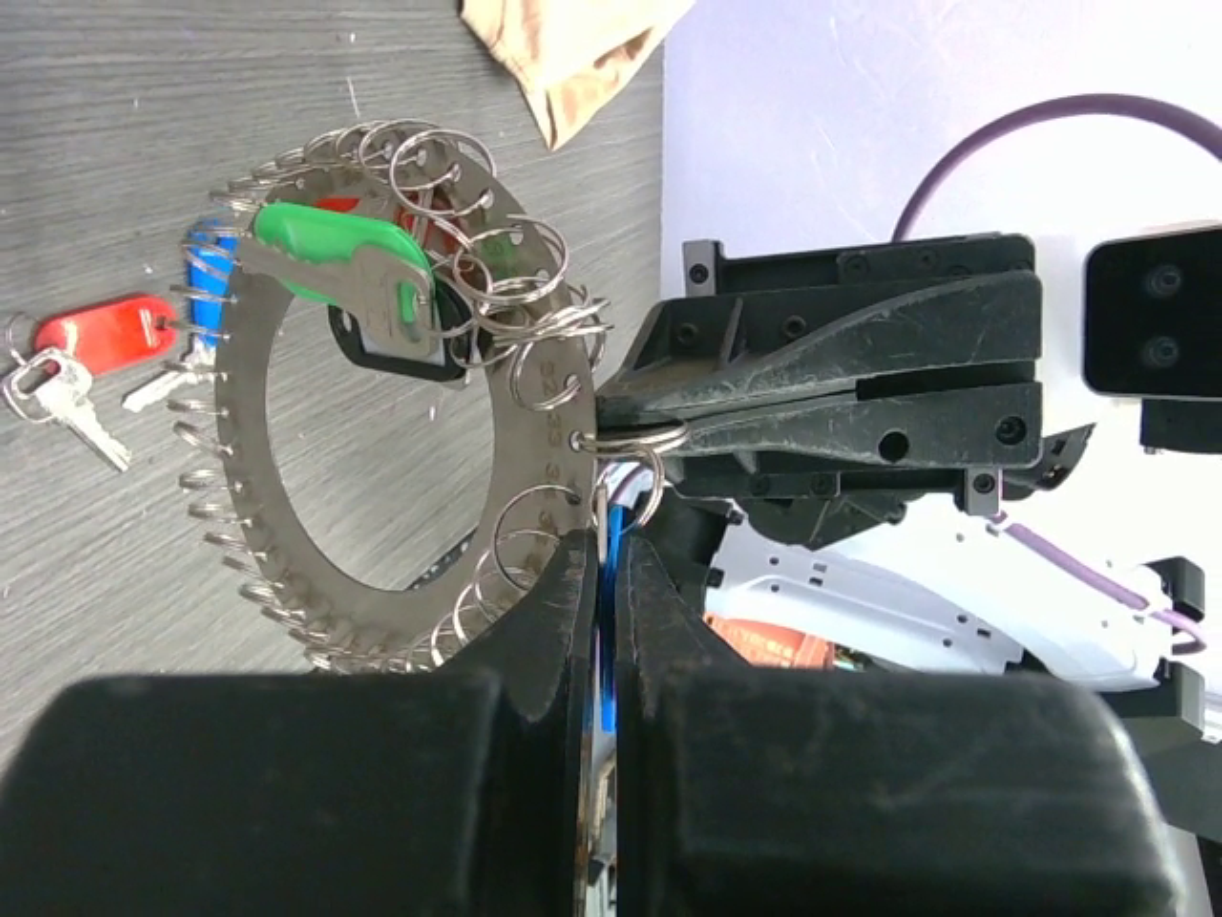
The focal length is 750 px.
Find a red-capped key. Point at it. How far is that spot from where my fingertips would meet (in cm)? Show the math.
Where the fingertips would meet: at (600, 547), depth ≈ 14.9 cm
Red-capped key: at (111, 335), depth ≈ 26.2 cm
Ahead = object depth - fingertip depth = 26.2 - 14.9 = 11.3 cm
Right of the fingertips ≈ -17.4 cm
Down from the fingertips ≈ -6.2 cm
Total distance = sqrt(ahead^2 + right^2 + down^2) = sqrt(11.3^2 + (-17.4)^2 + (-6.2)^2) = 21.7 cm
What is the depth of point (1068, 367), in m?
0.202
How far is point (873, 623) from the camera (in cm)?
47.0
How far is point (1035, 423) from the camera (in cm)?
19.1
